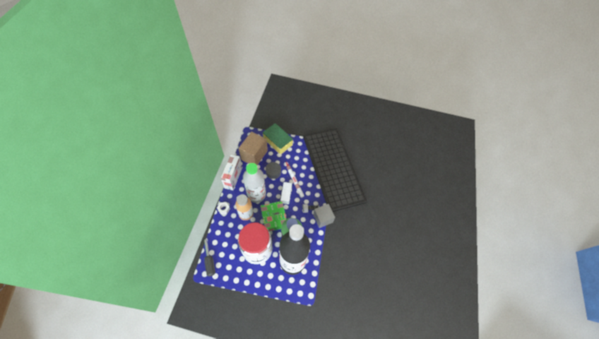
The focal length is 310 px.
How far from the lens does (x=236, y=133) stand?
215.3 centimetres

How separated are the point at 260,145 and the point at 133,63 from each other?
1.548 ft

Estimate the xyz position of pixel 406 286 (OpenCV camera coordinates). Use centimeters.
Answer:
(31.2, 34.0, 90.6)

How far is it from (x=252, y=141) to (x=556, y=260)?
6.429 ft

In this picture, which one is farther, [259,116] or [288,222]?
[259,116]

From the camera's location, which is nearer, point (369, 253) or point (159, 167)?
point (369, 253)

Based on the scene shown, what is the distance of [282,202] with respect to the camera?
1001 mm

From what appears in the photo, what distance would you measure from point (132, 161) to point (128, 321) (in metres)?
0.973

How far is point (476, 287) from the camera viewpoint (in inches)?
35.98

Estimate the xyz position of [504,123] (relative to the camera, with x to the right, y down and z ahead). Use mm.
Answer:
(1520, -337, 2305)

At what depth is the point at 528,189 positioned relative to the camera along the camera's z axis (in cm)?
205.1

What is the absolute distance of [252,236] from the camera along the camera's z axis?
0.825m

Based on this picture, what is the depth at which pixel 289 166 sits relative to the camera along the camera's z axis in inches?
41.93

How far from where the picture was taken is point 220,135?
7.015ft

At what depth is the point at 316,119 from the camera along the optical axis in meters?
1.180

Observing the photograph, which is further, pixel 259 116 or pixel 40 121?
pixel 259 116

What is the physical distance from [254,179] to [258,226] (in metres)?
0.133

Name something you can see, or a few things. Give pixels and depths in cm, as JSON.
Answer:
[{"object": "block", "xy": [286, 193], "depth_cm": 99.9}, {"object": "bottle", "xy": [244, 207], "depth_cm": 90.1}, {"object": "sponge", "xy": [277, 138], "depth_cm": 108.1}, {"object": "box", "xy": [232, 172], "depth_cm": 96.8}]
